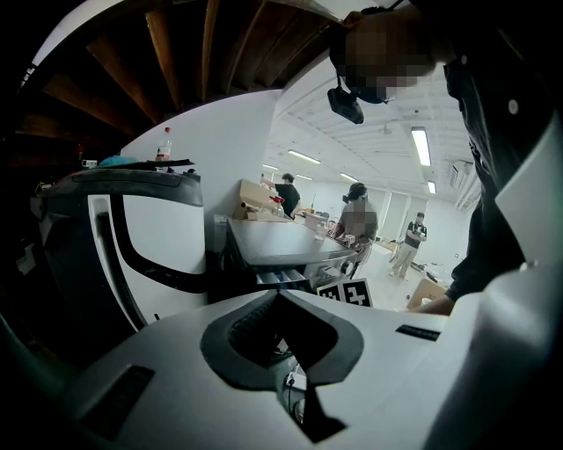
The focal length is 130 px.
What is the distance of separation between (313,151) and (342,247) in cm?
405.9

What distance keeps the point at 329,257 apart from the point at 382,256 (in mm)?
2865

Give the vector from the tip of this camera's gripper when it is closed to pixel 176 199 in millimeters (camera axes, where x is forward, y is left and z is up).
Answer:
(231, 315, 128)

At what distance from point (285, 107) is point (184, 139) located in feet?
4.910

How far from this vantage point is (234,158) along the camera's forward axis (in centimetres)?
149.0

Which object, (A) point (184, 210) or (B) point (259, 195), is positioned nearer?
(A) point (184, 210)

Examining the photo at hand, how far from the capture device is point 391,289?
1837 mm

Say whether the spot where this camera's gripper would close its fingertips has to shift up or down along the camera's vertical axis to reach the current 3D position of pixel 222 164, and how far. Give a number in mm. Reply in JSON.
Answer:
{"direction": "up", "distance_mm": 772}

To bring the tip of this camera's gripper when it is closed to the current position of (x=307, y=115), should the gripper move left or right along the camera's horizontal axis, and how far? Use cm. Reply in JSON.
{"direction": "right", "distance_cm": 55.3}

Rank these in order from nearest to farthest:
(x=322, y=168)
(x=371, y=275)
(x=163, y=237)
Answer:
(x=163, y=237) → (x=371, y=275) → (x=322, y=168)

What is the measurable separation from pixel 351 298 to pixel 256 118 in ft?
6.465

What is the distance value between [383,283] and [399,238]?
268.7 centimetres

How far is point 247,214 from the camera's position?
1075mm

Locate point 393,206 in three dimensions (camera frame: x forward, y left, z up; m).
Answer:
(3.952, -4.269, 0.647)

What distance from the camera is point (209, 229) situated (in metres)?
1.625

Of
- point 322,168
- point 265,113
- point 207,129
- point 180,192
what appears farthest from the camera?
point 322,168

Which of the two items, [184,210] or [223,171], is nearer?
[184,210]

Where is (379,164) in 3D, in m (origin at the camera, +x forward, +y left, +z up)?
(3.055, -2.911, 1.713)

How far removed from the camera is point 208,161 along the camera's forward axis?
1351mm

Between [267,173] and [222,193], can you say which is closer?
[222,193]

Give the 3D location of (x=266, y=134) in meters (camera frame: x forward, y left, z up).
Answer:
(1.579, 0.157, 1.208)

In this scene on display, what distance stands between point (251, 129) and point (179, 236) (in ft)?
5.409

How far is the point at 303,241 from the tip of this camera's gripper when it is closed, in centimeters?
55.4

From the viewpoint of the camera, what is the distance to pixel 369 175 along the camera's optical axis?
4.167m

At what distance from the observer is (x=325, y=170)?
16.745ft

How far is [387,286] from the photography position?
1.951 meters

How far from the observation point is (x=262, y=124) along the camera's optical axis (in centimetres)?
149.5
